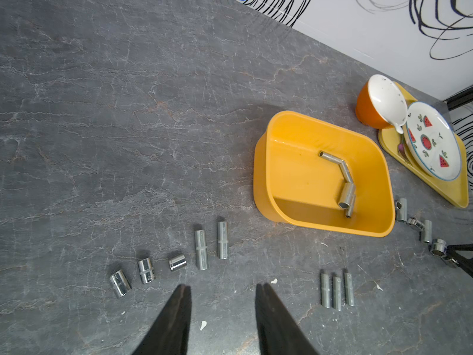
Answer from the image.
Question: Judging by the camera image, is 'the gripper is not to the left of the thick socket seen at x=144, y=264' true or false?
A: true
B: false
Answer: A

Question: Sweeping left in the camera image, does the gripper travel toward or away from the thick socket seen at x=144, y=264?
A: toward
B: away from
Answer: A

